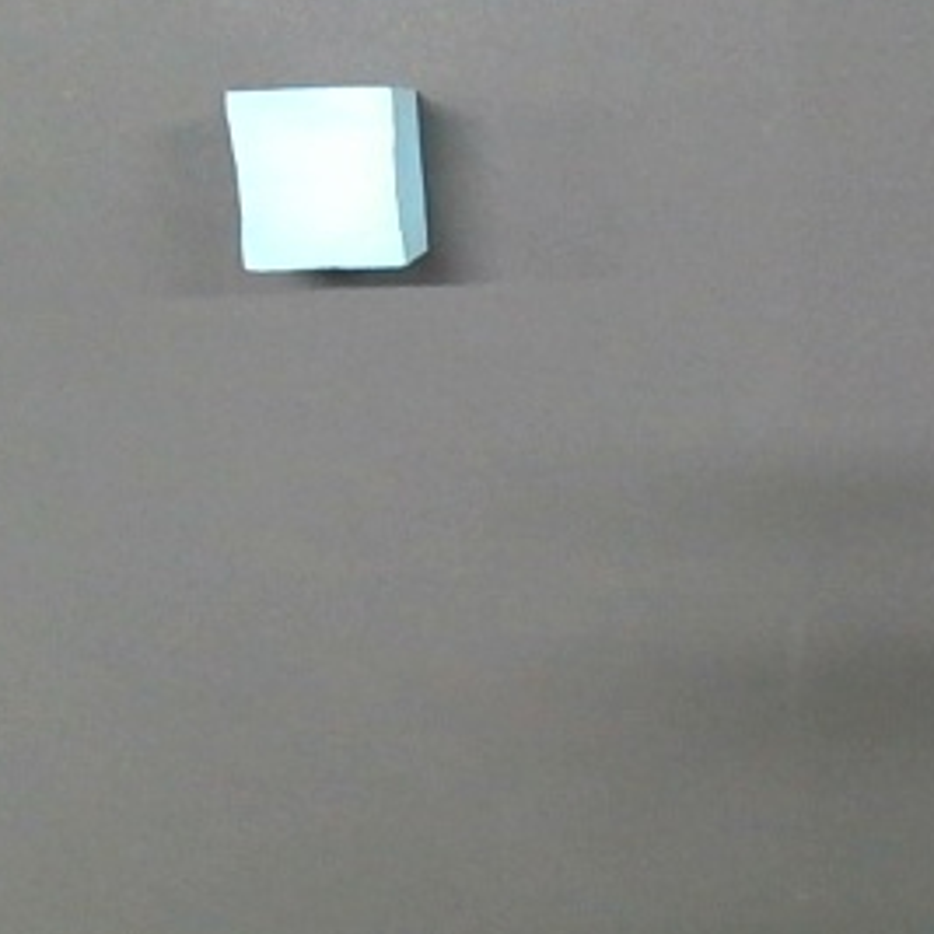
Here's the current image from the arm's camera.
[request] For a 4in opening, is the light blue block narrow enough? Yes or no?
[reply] yes
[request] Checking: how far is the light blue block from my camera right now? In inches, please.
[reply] The light blue block has a depth from the camera of 18.8in.
